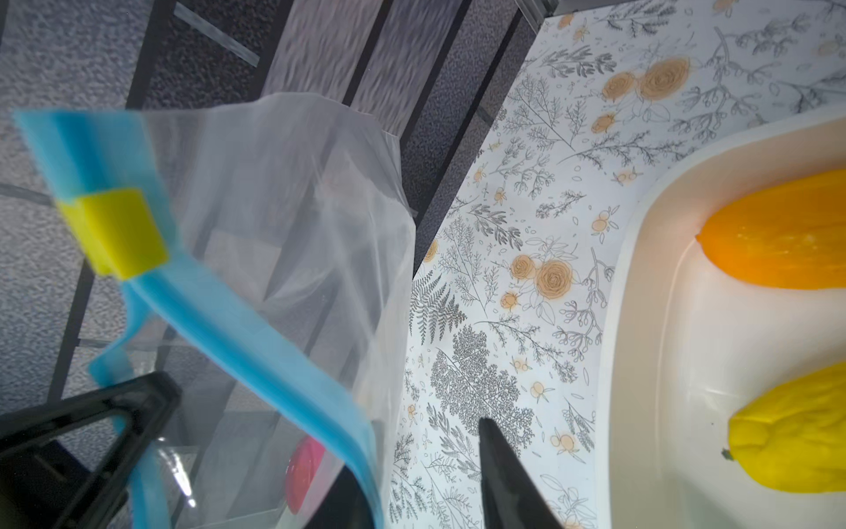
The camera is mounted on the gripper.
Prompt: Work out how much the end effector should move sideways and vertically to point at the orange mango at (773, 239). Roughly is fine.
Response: 20 cm right / 3 cm up.

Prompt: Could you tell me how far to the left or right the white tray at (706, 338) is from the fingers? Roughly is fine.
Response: 20 cm right.

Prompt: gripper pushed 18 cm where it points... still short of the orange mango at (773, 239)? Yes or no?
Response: No.

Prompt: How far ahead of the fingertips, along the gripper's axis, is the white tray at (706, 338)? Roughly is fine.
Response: Roughly 11 cm.

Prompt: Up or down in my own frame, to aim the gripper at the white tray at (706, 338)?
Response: Down.

